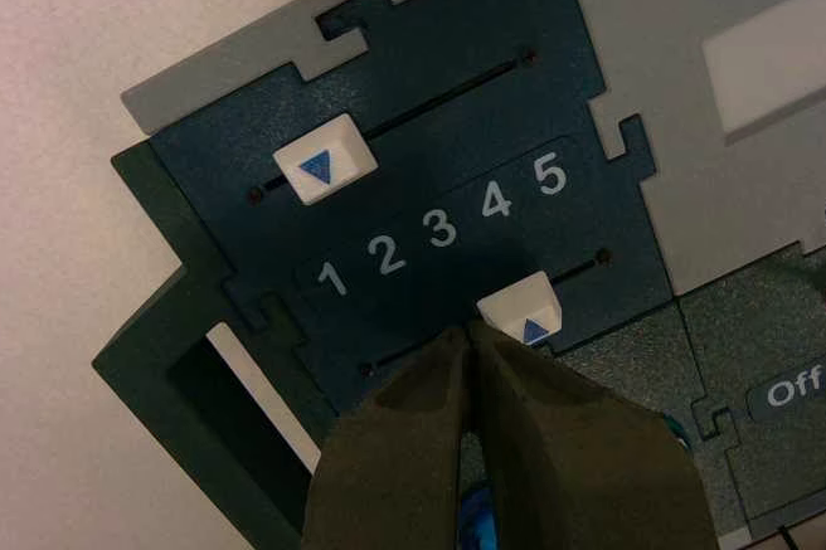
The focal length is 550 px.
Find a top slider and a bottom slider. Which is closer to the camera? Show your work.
Top slider: pixel (324, 171), depth ≈ 11.3 cm
Bottom slider: pixel (521, 308), depth ≈ 14.0 cm
Depths: 11.3 < 14.0
Closer: top slider
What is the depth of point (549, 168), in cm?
13.3
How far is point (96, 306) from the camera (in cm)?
22.6
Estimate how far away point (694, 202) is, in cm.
14.1
